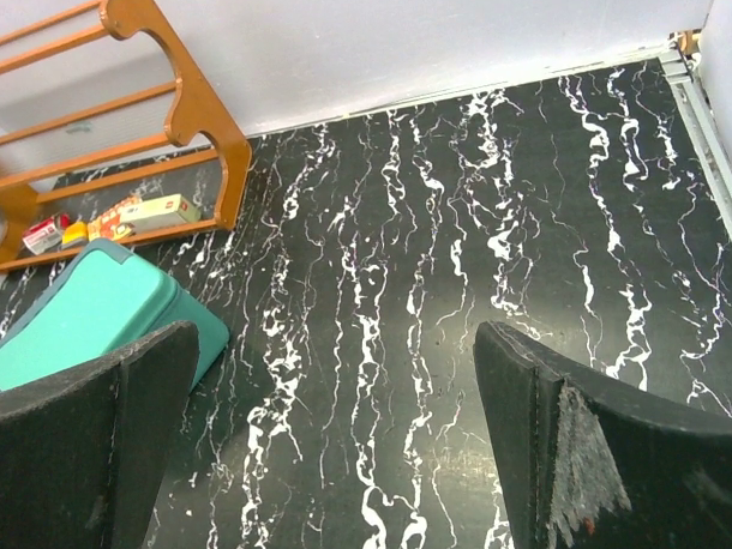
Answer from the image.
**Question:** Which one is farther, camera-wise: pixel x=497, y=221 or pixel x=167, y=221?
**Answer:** Ranking pixel x=497, y=221 and pixel x=167, y=221 by depth, the farther comes out as pixel x=167, y=221.

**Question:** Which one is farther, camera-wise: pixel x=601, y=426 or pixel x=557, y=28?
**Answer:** Ranking pixel x=601, y=426 and pixel x=557, y=28 by depth, the farther comes out as pixel x=557, y=28.

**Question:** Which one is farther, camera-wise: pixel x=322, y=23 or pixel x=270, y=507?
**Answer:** Ranking pixel x=322, y=23 and pixel x=270, y=507 by depth, the farther comes out as pixel x=322, y=23.

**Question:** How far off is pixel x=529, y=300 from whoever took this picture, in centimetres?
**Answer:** Looking through the camera, pixel x=529, y=300 is about 52.9 cm away.

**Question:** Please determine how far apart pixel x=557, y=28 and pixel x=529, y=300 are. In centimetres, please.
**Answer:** The vector from pixel x=557, y=28 to pixel x=529, y=300 has a length of 41.9 cm.

